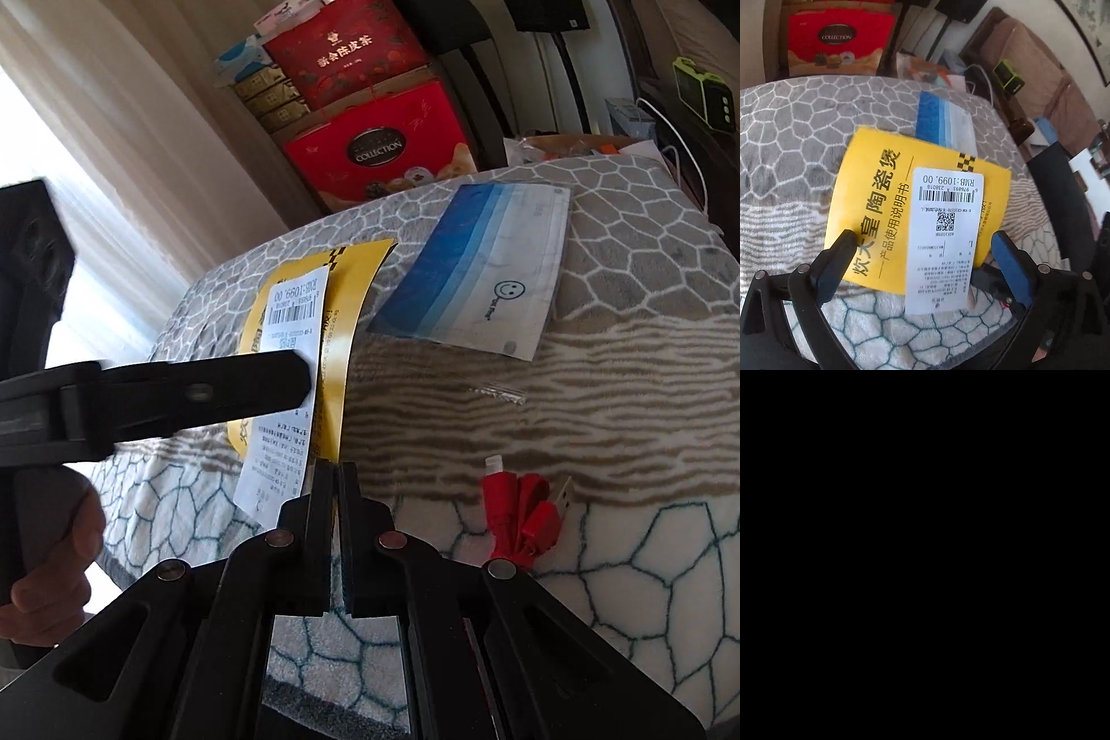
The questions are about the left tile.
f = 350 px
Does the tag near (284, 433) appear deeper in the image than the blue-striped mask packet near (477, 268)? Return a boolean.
False
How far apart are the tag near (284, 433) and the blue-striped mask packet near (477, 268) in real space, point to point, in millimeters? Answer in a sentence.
The tag near (284, 433) and the blue-striped mask packet near (477, 268) are 144 millimeters apart.
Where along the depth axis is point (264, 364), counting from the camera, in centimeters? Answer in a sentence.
Seen from the camera, point (264, 364) lies at a depth of 10.4 centimeters.
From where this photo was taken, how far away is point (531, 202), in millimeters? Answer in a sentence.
Point (531, 202) is at a depth of 206 millimeters.
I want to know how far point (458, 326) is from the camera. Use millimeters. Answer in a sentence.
The camera sees point (458, 326) at a depth of 179 millimeters.
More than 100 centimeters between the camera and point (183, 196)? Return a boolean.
False
